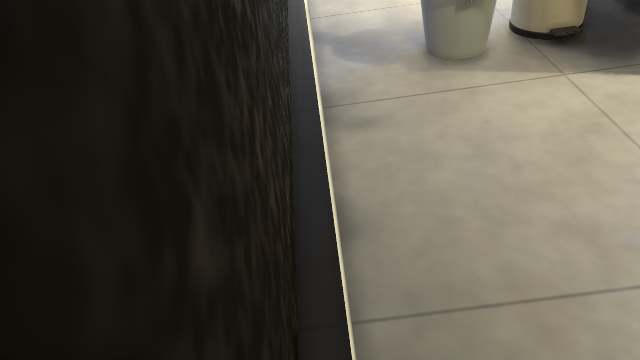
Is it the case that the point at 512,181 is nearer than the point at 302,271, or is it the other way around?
the point at 302,271

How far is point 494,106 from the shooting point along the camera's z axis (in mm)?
1413

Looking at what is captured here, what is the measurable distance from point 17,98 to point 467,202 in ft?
3.430

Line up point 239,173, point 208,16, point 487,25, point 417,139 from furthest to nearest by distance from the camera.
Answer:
point 487,25 > point 417,139 > point 239,173 > point 208,16

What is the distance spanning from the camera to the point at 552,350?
0.806 metres

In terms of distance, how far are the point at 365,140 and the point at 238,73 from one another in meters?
0.771

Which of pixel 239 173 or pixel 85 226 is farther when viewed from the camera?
pixel 239 173

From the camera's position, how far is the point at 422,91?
5.028ft

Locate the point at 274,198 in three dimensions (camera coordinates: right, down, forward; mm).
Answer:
(-76, 31, 818)

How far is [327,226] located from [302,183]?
0.579ft

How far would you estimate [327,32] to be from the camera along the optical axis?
2010 mm

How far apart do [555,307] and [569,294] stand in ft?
0.140

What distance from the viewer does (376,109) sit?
148.0 cm

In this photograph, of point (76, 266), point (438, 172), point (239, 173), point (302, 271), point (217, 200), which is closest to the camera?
point (76, 266)

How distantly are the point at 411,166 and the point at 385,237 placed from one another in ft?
0.851

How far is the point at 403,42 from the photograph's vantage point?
1841 millimetres

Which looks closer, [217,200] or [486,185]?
[217,200]

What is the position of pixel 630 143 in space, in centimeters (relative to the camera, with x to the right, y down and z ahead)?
(76.5, -9.0, 120.6)

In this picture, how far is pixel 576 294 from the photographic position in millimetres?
885

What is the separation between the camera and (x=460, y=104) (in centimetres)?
144.5

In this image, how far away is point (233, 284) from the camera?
0.438m

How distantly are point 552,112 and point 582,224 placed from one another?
44.9 centimetres

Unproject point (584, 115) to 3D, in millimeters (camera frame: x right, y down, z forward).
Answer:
(716, -175, 1324)
